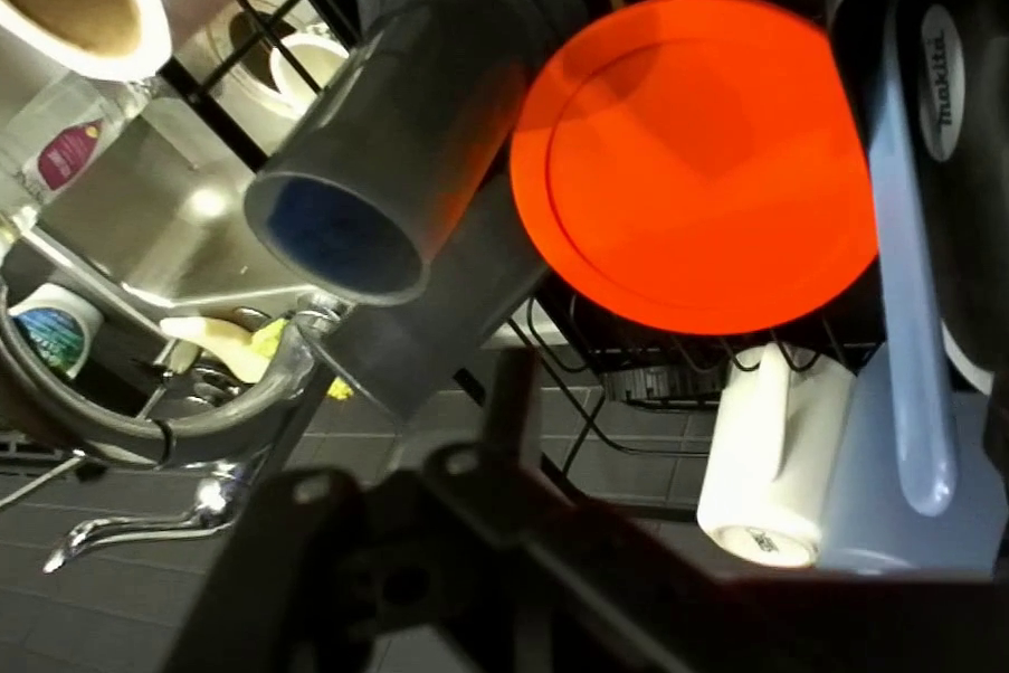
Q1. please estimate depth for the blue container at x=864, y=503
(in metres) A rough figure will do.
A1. 0.39

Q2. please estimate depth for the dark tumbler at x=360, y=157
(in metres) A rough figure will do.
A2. 0.26

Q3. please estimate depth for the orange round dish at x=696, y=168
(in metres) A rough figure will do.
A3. 0.35

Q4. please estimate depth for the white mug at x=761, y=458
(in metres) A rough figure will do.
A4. 0.43

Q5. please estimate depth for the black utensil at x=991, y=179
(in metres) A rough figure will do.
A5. 0.19

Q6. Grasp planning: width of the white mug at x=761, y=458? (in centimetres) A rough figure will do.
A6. 7

